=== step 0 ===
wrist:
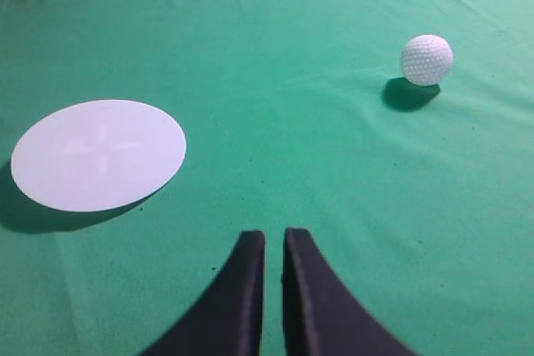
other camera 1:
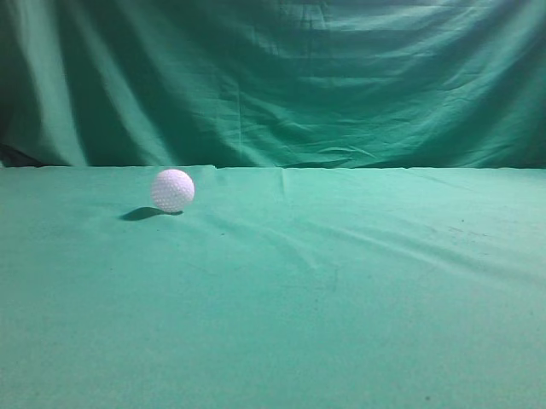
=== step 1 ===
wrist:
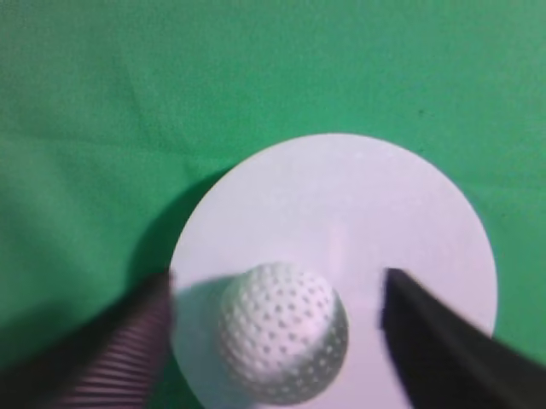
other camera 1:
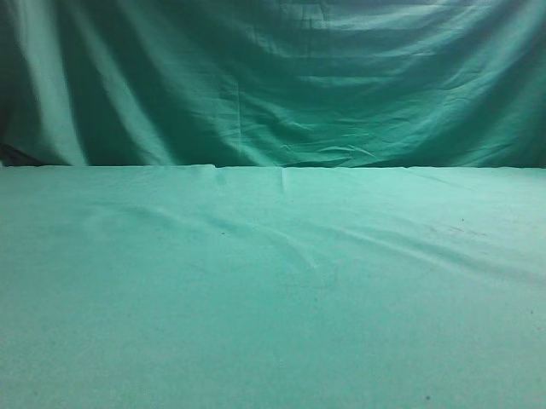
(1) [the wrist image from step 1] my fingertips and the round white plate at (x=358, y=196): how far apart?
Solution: 5.8 centimetres
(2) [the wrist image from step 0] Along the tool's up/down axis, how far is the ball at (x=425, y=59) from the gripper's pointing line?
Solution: 0.3 centimetres up
